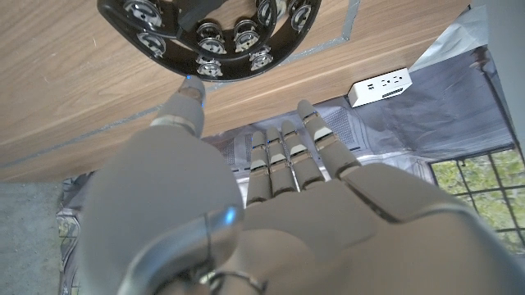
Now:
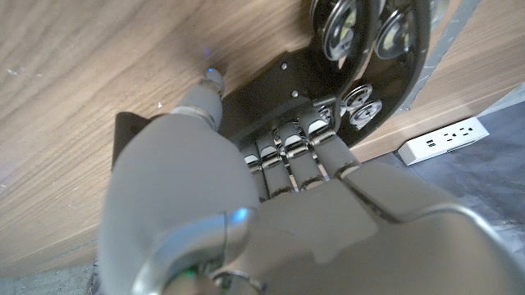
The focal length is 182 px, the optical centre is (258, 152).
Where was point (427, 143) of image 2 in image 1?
[368, 86]
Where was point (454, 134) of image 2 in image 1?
[388, 81]
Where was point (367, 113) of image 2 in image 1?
[304, 18]
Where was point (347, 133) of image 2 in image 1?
[291, 38]
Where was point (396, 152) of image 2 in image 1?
[347, 95]
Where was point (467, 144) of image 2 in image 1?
[397, 92]
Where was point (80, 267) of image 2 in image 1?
[49, 184]
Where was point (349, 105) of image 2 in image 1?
[291, 7]
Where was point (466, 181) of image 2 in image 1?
[389, 121]
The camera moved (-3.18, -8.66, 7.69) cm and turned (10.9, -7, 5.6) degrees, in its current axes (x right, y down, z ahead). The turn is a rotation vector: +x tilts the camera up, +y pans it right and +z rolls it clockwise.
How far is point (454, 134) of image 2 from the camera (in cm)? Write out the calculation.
In image 1: (388, 81)
Lens distortion: small, but non-square pixels can throw off triangulation
Depth by eye ~ 40.9 cm
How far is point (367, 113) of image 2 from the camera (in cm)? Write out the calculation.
In image 1: (304, 18)
Lens distortion: small, but non-square pixels can throw off triangulation
Depth by eye ~ 17.8 cm
